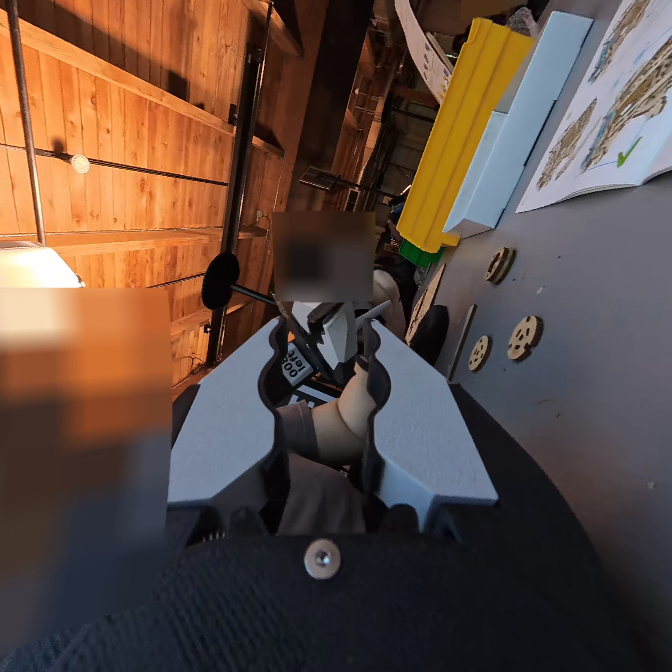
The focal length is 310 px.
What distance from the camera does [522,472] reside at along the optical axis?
68 millimetres

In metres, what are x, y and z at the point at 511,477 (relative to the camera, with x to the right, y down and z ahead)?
(0.038, 0.031, 0.066)

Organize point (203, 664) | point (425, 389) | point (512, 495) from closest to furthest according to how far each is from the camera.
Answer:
point (203, 664) < point (512, 495) < point (425, 389)

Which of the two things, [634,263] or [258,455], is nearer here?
[258,455]

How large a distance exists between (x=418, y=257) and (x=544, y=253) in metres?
0.579

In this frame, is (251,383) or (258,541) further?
(251,383)

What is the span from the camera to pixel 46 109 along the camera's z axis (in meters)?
2.102

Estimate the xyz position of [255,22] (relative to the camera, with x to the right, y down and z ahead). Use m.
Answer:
(-0.939, -3.621, 3.662)

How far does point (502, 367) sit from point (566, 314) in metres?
0.048

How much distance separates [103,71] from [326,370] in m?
3.049

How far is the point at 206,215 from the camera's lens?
4.121m

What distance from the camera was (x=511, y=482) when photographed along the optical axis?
0.215 ft

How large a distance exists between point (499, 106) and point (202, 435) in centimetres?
54.1

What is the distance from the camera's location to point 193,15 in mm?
2913

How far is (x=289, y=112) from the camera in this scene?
468.1 centimetres

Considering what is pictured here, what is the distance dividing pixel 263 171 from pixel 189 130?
1764 millimetres

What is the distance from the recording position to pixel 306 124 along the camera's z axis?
15.546 feet

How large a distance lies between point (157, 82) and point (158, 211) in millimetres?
1119

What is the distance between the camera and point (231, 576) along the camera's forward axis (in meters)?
0.046

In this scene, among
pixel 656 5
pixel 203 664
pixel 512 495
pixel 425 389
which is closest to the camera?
pixel 203 664

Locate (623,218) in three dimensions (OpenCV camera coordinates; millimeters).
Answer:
(112, -45, 124)

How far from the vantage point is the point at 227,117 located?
3798 millimetres
